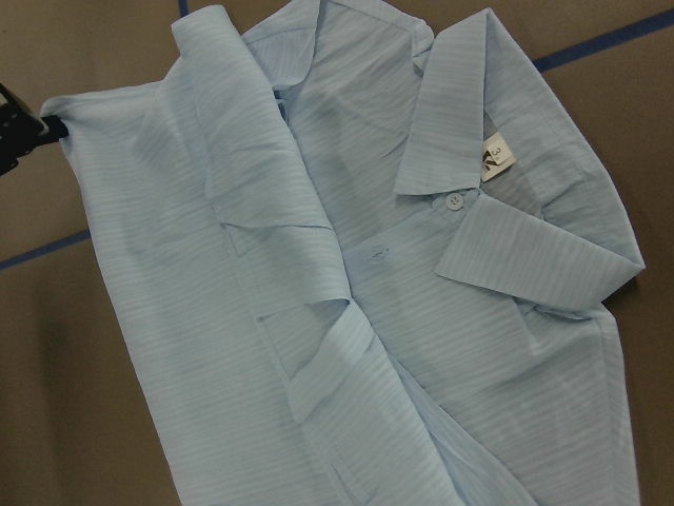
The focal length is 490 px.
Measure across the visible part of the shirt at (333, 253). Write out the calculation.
Actual size ≈ 43.7 cm
Endpoints: (97, 253), (638, 253)
Size in the image = 638 - 97 = 541 px
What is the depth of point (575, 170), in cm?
30.9
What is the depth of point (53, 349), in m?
0.515
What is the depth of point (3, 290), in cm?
55.6
